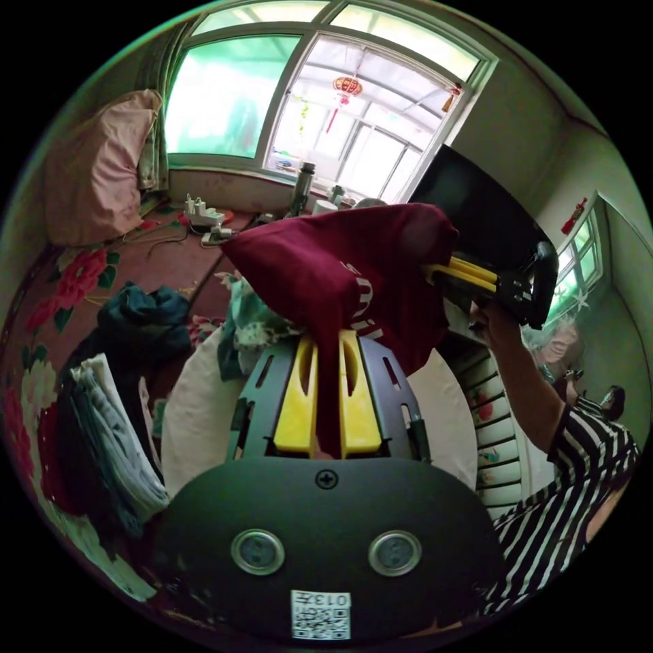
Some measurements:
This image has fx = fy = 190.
Please report the distance between the lens and point (261, 494).
a: 1.6 inches b: 2.4 inches
a
how far away is point (299, 486) from the camera in this shot
a: 0.9 inches b: 1.7 inches
b
How far away from the viewer does point (256, 445) sit?
a: 2.3 inches b: 1.3 inches
a
Need depth of point (280, 386) from the camera.
a: 0.8 inches b: 1.6 inches c: 3.2 inches
c
Is point (354, 439) in excess of 3.9 inches from the lens?
a: No b: Yes
a
